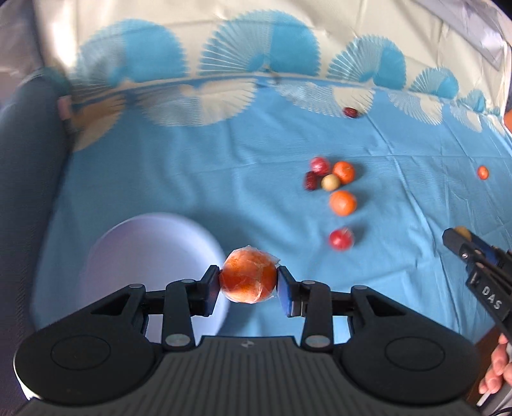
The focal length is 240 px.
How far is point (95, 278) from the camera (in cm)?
26.5
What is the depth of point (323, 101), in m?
0.47
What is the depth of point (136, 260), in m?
0.29
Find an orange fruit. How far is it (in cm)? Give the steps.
Location: (342, 201)
Edge pixels: (337, 190), (349, 214)
Size in pixels = sqrt((349 - 337)^2 + (214 - 190)^2) = 27 px
Real size: about 3.9 cm
Distance = focal length * real size / size in pixels = 240 * 3.9 / 27 = 34.7 cm
